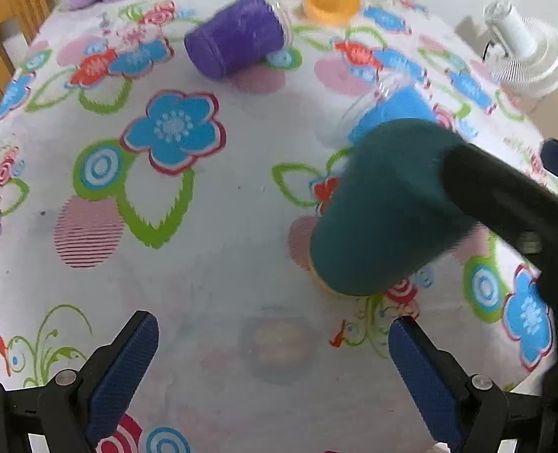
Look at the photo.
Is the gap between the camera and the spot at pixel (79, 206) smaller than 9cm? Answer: no
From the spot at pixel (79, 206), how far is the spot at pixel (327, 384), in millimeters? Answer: roughly 208mm
